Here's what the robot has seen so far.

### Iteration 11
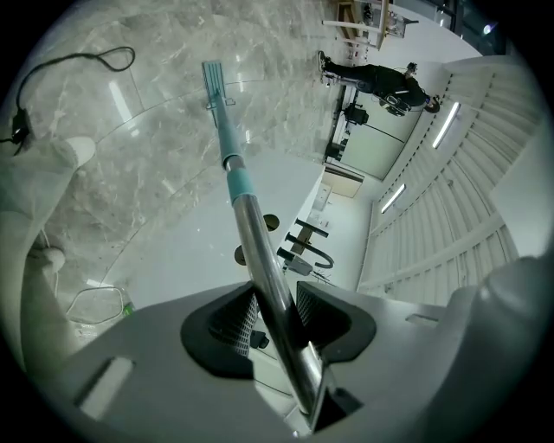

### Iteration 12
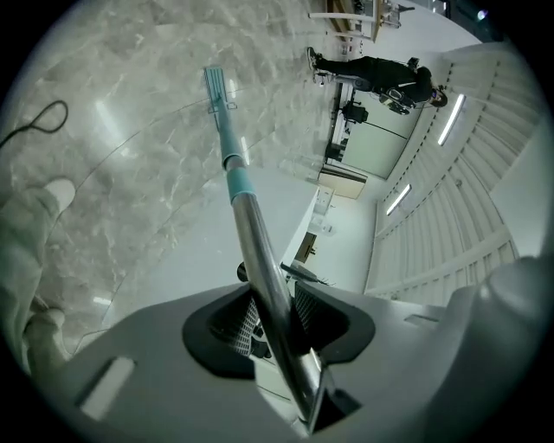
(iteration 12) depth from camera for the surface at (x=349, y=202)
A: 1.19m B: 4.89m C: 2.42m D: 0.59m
B

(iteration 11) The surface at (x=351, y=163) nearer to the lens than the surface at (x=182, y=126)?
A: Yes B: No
B

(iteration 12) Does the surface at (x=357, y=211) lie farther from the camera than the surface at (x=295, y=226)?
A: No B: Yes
B

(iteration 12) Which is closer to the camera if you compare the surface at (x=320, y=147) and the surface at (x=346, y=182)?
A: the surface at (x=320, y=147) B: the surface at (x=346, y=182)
A

